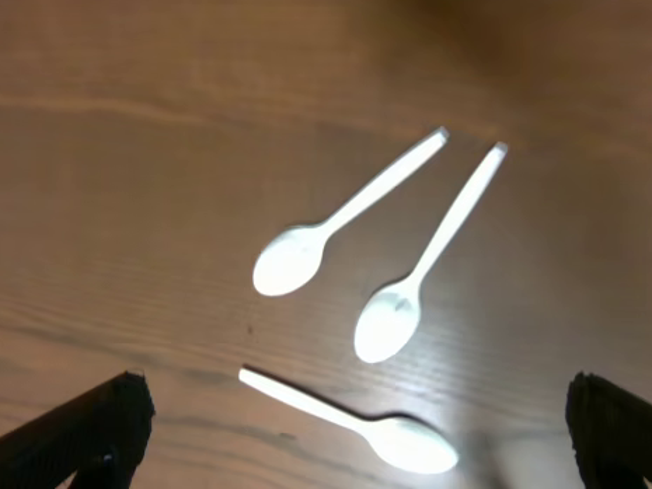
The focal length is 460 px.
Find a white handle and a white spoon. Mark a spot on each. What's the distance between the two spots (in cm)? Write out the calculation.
White handle: at (417, 154), depth ≈ 29.8 cm
White spoon: at (393, 311), depth ≈ 31.4 cm
Offset across the image ≈ 10.6 cm
Depth offset = 31.4 - 29.8 = 1.6 cm
Distance = √(offset across the image² + depth offset²) = √(10.6² + 1.6²) = 10.7 cm
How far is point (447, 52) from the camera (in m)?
0.287
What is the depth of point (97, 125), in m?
0.345
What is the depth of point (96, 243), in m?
0.359
